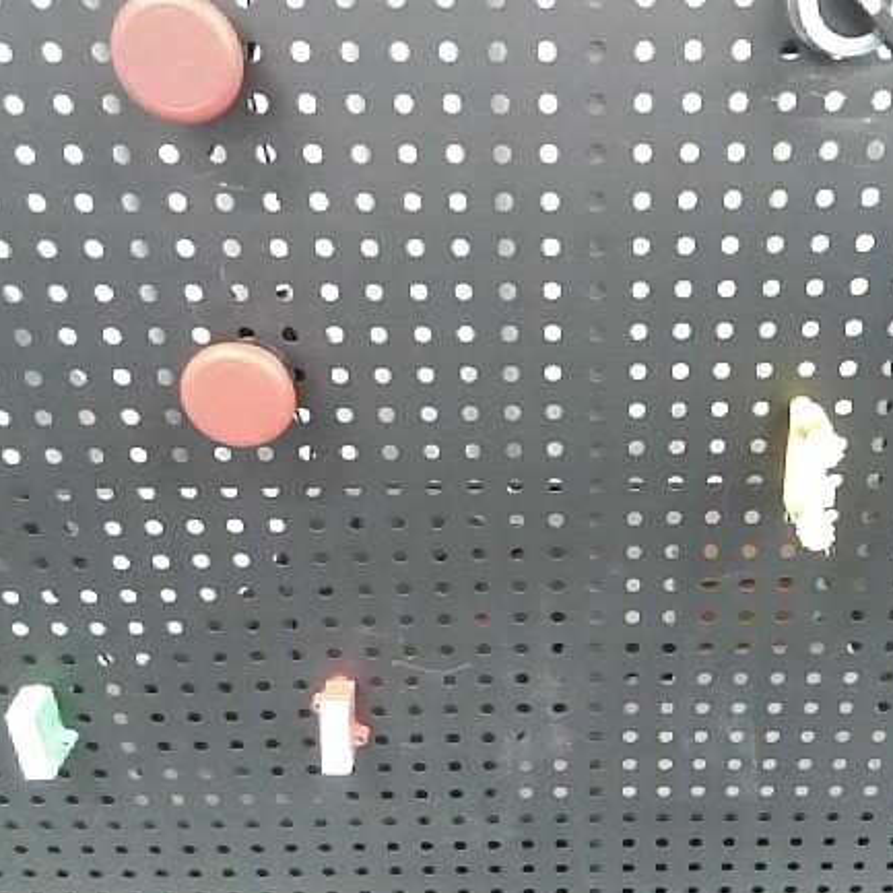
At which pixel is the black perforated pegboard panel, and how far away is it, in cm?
(553, 291), 36.6 cm
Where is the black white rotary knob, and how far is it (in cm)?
(828, 40), 31.8 cm
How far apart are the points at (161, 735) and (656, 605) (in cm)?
22.8
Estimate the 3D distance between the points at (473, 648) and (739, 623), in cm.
11.4
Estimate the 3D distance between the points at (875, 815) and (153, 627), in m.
0.336
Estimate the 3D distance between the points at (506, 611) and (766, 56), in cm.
23.4
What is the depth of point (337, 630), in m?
0.425
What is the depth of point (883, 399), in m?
0.386
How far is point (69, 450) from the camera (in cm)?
38.8
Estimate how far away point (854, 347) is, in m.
0.376
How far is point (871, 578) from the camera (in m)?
0.420
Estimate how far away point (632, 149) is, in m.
0.344
